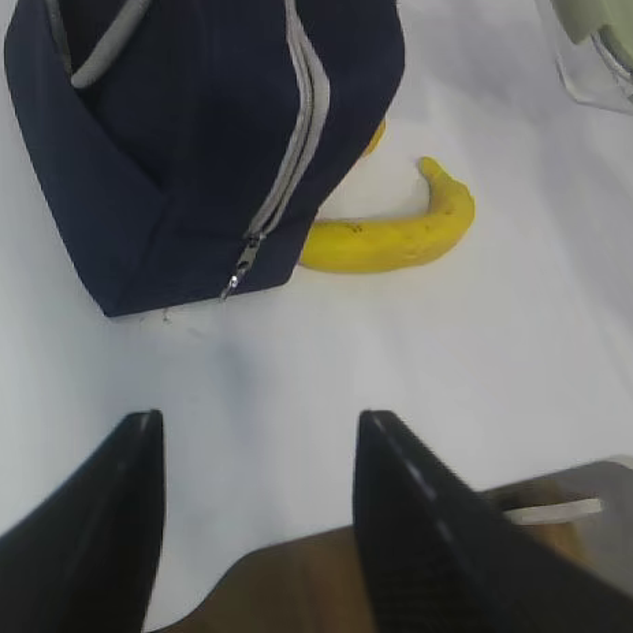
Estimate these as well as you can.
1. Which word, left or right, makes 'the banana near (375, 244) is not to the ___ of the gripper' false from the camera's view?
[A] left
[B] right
[B] right
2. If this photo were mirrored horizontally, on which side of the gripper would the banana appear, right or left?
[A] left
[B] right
[A] left
